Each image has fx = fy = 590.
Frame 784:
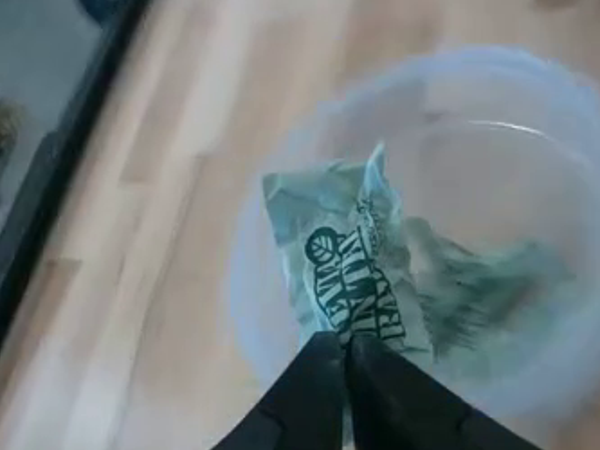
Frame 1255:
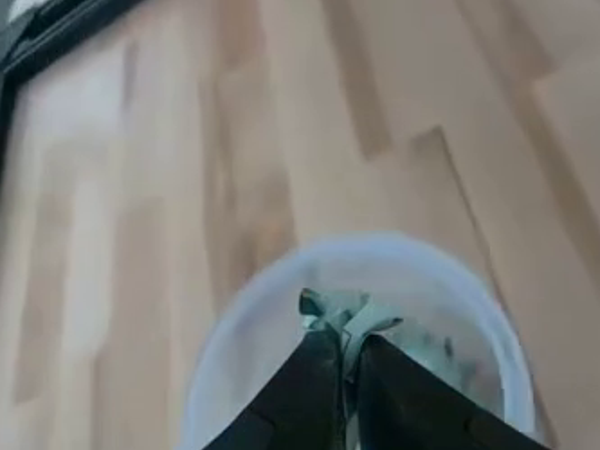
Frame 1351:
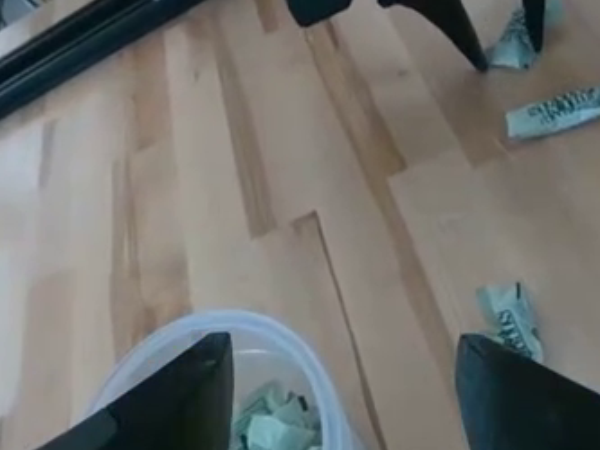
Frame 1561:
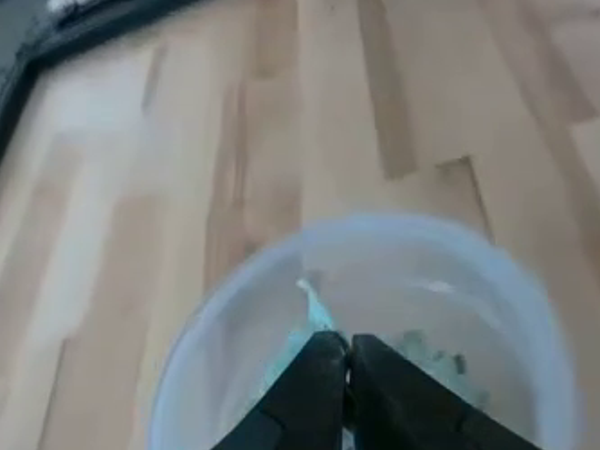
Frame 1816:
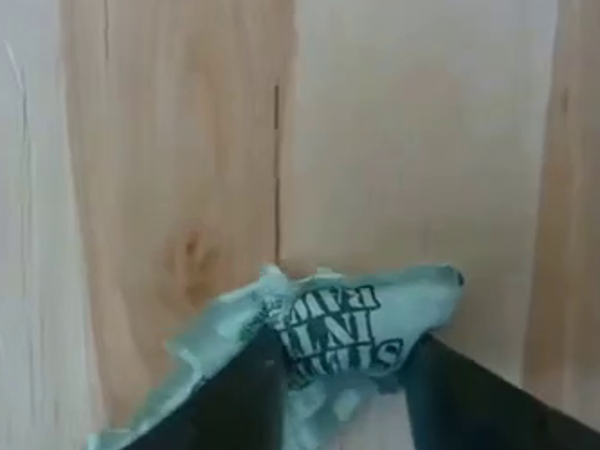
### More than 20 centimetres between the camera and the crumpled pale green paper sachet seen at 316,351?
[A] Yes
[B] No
[B] No

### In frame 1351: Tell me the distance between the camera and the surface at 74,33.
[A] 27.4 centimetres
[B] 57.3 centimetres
[B] 57.3 centimetres

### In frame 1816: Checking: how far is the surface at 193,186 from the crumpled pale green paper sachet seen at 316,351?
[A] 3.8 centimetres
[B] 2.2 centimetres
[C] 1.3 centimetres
[A] 3.8 centimetres

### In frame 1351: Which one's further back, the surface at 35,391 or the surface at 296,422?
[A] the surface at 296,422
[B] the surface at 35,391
[B] the surface at 35,391

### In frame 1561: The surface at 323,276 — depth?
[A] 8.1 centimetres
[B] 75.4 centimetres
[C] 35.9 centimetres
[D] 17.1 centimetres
[D] 17.1 centimetres

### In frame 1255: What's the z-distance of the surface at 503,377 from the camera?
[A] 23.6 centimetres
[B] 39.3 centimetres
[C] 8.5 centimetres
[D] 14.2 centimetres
[D] 14.2 centimetres

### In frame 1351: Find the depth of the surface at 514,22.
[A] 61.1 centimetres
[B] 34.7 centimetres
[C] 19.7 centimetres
[B] 34.7 centimetres

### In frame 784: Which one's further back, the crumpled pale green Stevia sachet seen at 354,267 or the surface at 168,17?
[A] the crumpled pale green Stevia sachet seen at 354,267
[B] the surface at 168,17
[B] the surface at 168,17

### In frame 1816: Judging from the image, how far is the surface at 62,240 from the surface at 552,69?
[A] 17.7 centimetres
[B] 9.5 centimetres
[B] 9.5 centimetres

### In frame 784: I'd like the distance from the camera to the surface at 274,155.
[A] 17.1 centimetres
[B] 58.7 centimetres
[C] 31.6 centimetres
[C] 31.6 centimetres

